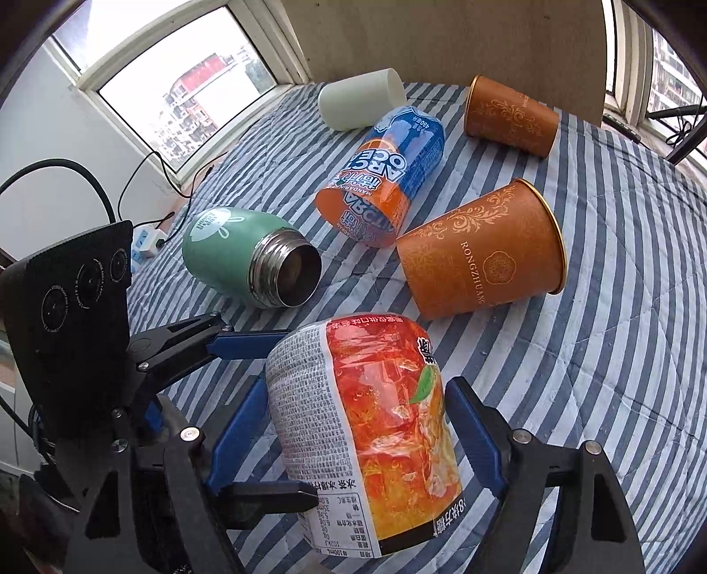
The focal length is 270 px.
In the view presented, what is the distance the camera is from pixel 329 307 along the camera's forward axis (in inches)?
7.95

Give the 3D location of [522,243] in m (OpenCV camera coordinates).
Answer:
(0.081, -0.031, 0.112)

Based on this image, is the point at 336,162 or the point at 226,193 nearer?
the point at 336,162

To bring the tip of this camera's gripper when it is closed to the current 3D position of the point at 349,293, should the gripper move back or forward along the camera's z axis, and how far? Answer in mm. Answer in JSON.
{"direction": "forward", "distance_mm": 73}

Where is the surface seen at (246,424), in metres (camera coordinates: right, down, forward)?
(-0.041, 0.045, 0.090)

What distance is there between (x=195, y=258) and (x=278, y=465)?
173 millimetres

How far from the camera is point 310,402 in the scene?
95 millimetres

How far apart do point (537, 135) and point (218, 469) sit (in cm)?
30.0

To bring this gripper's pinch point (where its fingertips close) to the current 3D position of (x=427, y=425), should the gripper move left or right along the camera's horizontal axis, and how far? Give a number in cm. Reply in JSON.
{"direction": "right", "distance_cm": 2.6}

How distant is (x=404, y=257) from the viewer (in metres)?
0.14

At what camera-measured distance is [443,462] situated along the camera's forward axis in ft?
0.29

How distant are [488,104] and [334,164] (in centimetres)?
18.1

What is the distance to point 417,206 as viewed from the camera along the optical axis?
0.22 meters

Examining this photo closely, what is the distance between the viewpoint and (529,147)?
0.591 ft

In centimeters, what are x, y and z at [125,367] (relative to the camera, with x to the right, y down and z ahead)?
(-12.8, 3.4, 11.0)

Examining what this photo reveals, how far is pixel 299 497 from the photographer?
2.94 inches

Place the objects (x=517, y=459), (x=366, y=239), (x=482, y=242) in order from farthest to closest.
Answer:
(x=366, y=239)
(x=482, y=242)
(x=517, y=459)

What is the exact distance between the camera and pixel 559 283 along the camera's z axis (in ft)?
0.38

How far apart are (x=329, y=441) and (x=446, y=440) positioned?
50 millimetres

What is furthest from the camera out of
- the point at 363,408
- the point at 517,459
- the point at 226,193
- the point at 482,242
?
the point at 226,193

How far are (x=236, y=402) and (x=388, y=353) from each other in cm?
6.1

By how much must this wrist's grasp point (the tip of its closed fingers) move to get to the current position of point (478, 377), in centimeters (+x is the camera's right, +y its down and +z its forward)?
(7.3, 0.6, 1.8)

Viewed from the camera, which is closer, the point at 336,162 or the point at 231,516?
the point at 231,516

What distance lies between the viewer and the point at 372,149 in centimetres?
17.4

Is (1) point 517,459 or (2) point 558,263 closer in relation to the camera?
(1) point 517,459

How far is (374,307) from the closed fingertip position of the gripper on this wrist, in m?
0.07

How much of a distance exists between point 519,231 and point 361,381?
0.10 metres
